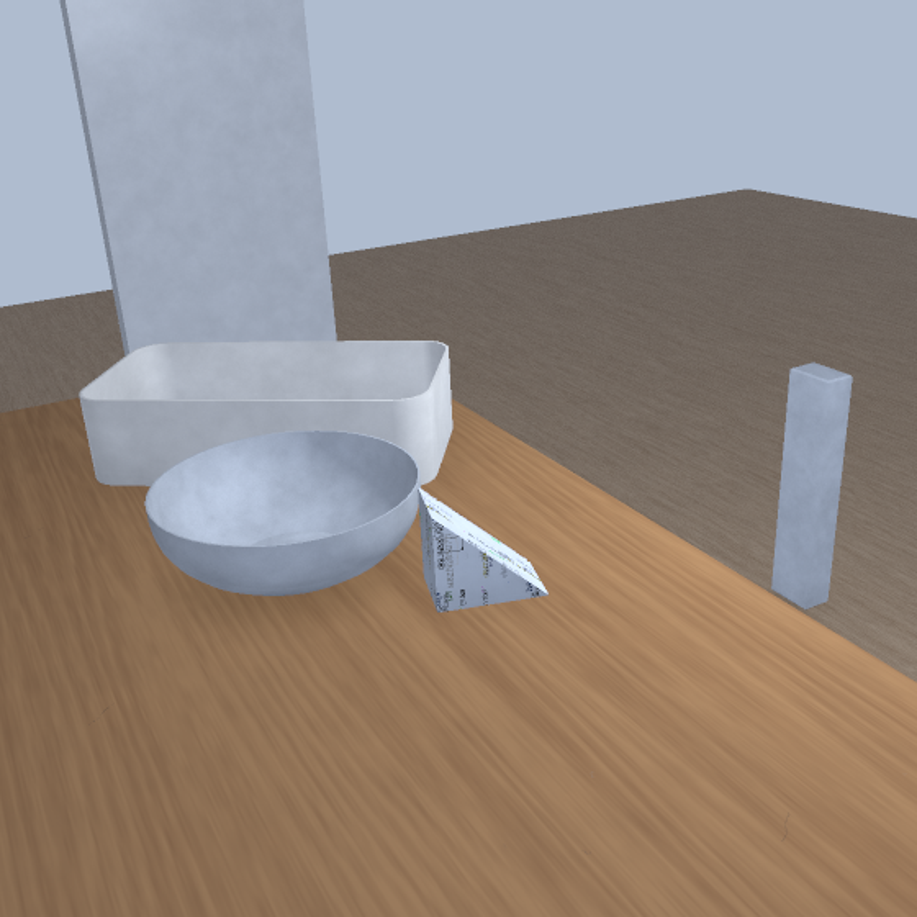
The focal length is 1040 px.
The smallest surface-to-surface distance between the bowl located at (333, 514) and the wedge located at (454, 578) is 0.5 cm.
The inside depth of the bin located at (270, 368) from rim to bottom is 9.9 cm.
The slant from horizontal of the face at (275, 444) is 86 deg.
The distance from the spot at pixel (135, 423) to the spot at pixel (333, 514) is 26.3 cm.
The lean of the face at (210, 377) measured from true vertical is 0 deg.
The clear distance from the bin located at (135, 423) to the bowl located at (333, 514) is 4.2 cm.
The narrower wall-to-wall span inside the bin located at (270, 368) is 20.4 cm.
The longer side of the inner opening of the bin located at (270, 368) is 39.4 cm.
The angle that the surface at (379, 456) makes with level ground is 83 deg.
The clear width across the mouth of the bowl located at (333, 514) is 24.6 cm.
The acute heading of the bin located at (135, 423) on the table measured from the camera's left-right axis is 7 deg.
